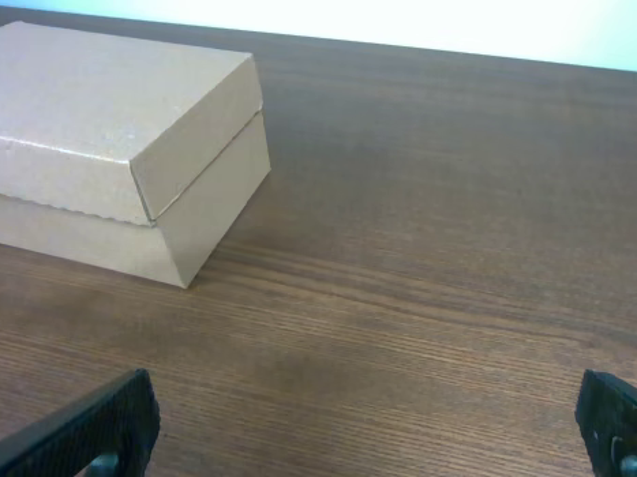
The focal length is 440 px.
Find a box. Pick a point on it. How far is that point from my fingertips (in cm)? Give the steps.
Where the fingertips would meet: at (370, 392), depth ≈ 9.5 cm
Box: at (104, 157), depth ≈ 21.6 cm
Forward = object depth - fingertip depth = 21.6 - 9.5 = 12.1 cm
Right of the fingertips ≈ -13.1 cm
Down from the fingertips ≈ -7.1 cm
Distance = √(forward² + right² + down²) = √(12.1² + (-13.1)² + (-7.1)²) = 19.2 cm
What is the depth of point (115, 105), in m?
0.249
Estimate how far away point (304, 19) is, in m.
0.579
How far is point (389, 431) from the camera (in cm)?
22.3
